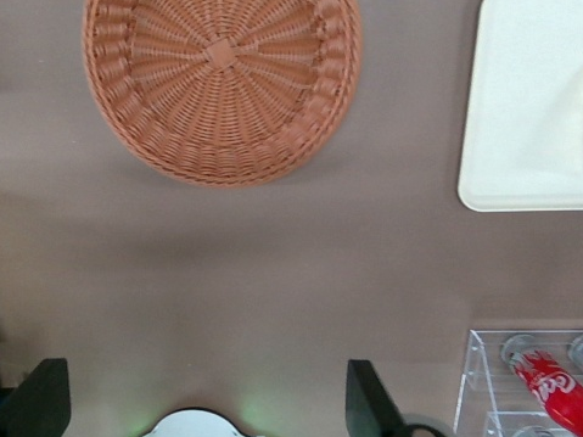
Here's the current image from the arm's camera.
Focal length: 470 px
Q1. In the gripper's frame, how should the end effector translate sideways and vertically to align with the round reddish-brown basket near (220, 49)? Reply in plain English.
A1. To line the gripper up with the round reddish-brown basket near (220, 49) in its own frame, it should move 1.5 centimeters to the left and 17.7 centimeters up.

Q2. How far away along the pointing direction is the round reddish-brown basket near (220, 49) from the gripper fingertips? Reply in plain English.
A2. The fingertips would draw level with the round reddish-brown basket near (220, 49) after a forward move of 40.8 centimeters.

